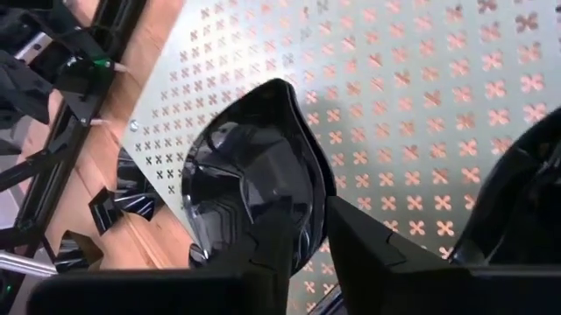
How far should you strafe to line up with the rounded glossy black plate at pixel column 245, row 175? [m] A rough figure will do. Left 0.03 m.
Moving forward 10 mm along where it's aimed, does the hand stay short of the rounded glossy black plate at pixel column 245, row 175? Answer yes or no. Yes.
